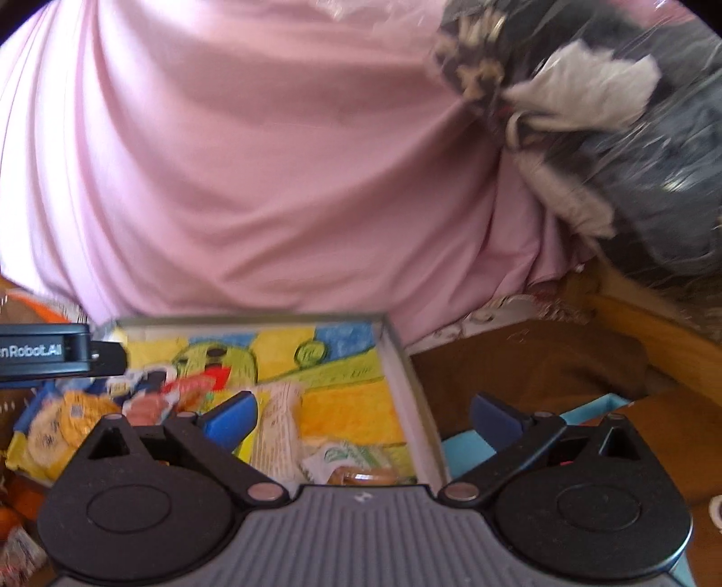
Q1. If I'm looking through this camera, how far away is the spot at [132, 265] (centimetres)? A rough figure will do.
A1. 34

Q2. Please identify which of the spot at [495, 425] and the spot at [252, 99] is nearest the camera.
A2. spot at [495, 425]

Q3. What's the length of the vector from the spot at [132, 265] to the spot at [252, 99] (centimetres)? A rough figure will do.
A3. 25

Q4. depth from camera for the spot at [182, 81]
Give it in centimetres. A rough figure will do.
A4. 31

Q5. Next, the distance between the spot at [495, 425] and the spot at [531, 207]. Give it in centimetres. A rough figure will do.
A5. 36

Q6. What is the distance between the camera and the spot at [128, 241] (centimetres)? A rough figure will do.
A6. 33

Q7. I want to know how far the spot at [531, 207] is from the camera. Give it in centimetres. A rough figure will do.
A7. 38

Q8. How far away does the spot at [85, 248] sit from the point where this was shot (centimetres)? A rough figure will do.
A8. 32

